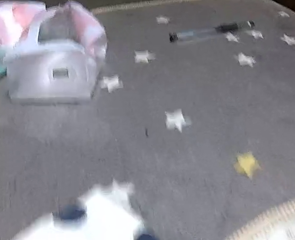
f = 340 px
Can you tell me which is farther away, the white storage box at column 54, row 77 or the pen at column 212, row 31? pen
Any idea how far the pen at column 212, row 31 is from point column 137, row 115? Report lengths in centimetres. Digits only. 21.9
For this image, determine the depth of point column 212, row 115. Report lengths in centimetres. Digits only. 30.9
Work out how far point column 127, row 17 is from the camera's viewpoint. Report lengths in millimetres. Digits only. 498
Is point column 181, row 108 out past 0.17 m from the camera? Yes.
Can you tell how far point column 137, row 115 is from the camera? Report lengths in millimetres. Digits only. 306
